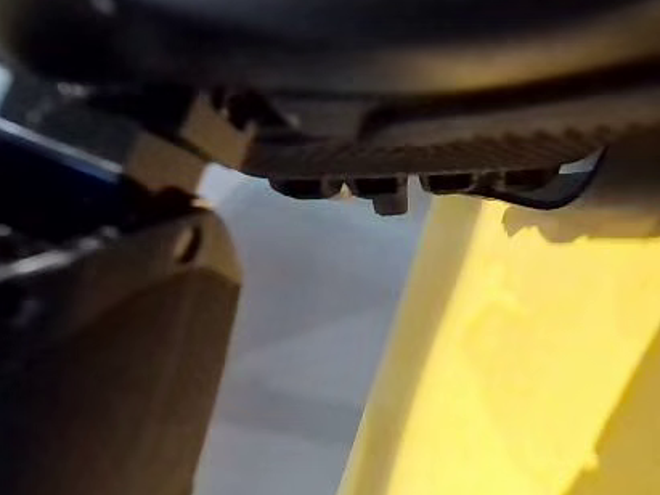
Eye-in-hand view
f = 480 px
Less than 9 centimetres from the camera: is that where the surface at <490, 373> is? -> No.
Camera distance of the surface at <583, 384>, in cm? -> Approximately 13.8 centimetres.
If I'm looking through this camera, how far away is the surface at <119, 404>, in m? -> Approximately 0.055 metres.
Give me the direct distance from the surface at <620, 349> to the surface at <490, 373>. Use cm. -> Approximately 7.5 centimetres.
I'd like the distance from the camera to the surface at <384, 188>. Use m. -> Approximately 0.092 metres.
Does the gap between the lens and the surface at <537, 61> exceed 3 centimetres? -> Yes.
